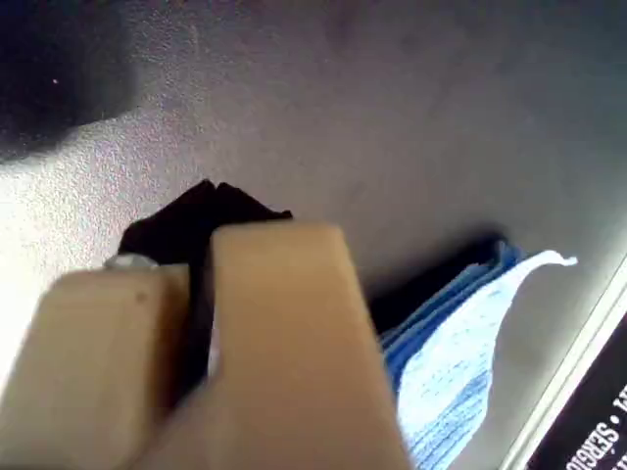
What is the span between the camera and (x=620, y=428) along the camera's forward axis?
0.666m

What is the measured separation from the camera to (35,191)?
122mm
